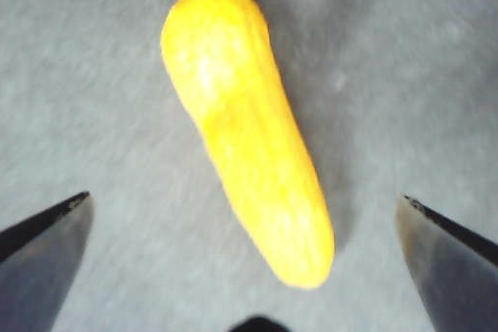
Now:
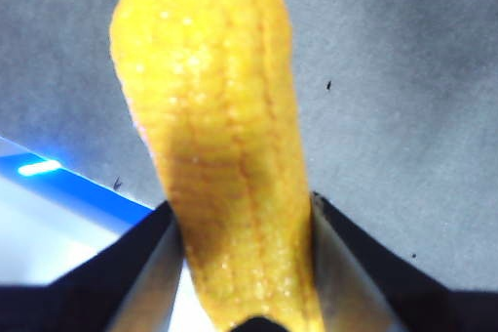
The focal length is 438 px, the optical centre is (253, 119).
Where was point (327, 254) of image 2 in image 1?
moved
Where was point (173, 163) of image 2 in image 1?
moved
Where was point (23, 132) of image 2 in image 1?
out of view
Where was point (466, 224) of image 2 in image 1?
out of view
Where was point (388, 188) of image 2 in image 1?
out of view
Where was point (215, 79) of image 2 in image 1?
moved
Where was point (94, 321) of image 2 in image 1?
on the gripper
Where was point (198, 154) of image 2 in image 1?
moved
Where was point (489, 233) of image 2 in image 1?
out of view
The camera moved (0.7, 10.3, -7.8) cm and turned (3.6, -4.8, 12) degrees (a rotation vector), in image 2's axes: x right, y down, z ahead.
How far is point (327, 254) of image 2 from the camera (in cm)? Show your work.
Same point in image 1: it moved, so can't triangulate
Depth ≈ 13.1 cm
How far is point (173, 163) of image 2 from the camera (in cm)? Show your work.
Same point in image 1: it moved, so can't triangulate
Depth ≈ 12.8 cm
